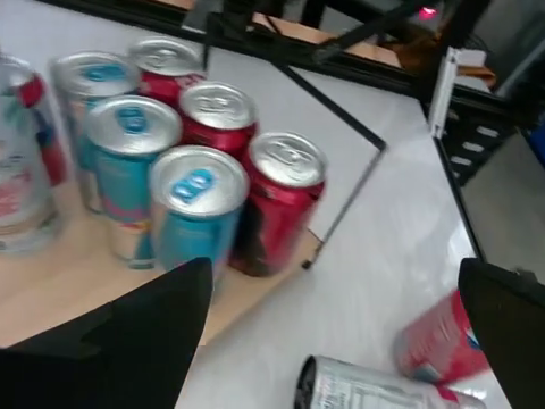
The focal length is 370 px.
**closer one? the spot at pixel (59,257) / the shelf cans @ (173,170)**
The shelf cans @ (173,170) is in front.

**Give an estimate of the distance between the spot at pixel (27,332) and the shelf cans @ (173,170).**
About 15.9 centimeters, straight-line.

**How far back from the spot at pixel (206,380) is the spot at pixel (374,241) along the optical axis?**
About 14.1 centimeters.

**Distance, the spot at pixel (5,40) to the spot at pixel (55,272)?**
They're about 40.1 centimeters apart.

**camera to the spot at pixel (55,272) distance pls**
Looks like 28.7 centimeters.

**What's the camera depth reading for the spot at pixel (27,332)?**
It's roughly 25.7 centimeters from the lens.

